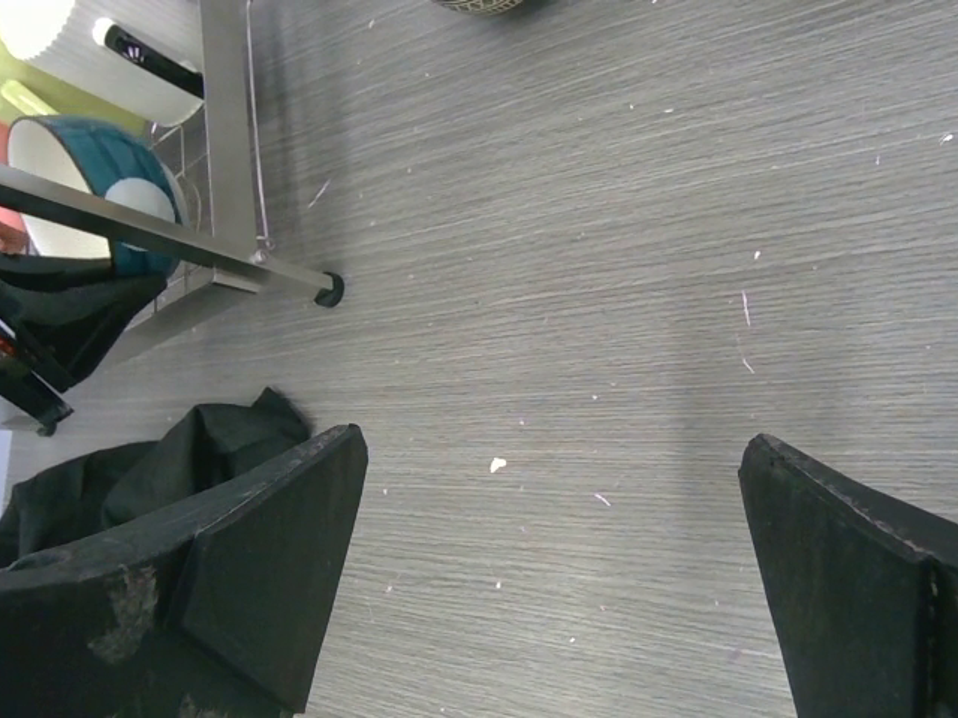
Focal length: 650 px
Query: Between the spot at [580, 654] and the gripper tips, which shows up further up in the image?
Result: the gripper tips
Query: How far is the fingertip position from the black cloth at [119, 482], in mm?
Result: approximately 408 mm
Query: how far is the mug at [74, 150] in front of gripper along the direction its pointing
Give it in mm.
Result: approximately 237 mm
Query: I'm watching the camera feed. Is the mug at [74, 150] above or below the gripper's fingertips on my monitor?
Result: above
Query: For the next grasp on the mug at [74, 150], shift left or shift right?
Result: left
